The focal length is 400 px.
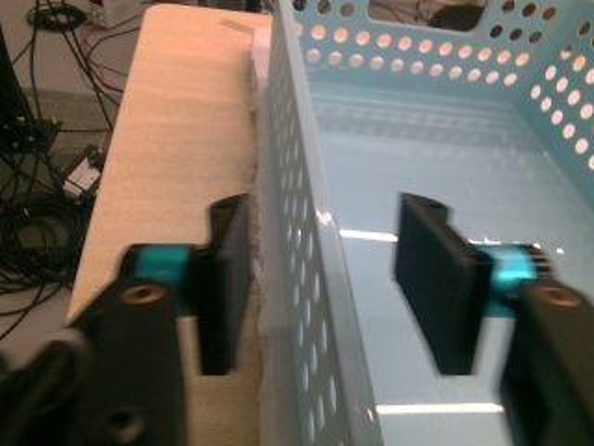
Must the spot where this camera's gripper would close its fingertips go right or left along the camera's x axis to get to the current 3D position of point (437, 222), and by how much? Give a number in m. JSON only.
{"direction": "right", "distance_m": 0.025}

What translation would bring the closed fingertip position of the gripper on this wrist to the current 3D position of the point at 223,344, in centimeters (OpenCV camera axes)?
(-2.3, 1.8, -2.9)

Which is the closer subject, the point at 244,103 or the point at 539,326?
the point at 539,326

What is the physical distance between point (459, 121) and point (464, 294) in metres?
0.269

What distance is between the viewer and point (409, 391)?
6.91 inches

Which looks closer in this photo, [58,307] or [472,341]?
[472,341]

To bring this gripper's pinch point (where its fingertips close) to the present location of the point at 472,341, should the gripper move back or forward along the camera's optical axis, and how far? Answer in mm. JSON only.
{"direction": "back", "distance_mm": 29}

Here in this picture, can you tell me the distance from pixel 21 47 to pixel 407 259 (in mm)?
1771

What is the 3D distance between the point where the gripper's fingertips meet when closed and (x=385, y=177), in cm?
16.1

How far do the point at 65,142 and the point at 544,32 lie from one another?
1.199 metres

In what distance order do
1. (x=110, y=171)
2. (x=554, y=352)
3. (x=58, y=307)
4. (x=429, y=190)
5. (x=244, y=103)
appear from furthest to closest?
(x=58, y=307) > (x=244, y=103) > (x=429, y=190) > (x=110, y=171) > (x=554, y=352)

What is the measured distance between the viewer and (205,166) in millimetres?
250

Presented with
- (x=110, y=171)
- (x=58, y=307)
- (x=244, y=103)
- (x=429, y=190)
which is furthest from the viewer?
(x=58, y=307)

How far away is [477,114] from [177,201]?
0.813ft

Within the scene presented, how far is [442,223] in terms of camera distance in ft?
0.307

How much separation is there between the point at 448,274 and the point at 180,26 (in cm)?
35.4

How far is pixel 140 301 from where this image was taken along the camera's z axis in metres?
0.069

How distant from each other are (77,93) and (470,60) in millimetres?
1329

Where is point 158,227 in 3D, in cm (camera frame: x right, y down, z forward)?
(-7.4, 0.2, 21.4)

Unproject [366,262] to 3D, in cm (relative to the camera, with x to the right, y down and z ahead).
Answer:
(3.7, 2.1, 21.6)

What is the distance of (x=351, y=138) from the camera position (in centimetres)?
28.3

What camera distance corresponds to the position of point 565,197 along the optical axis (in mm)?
276

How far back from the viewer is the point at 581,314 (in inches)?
2.68

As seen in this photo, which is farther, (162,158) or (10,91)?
(10,91)

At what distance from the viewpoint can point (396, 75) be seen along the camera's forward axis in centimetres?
31.7

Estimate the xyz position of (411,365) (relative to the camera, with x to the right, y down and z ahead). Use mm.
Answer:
(52, 64, 183)

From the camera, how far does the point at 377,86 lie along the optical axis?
0.322m
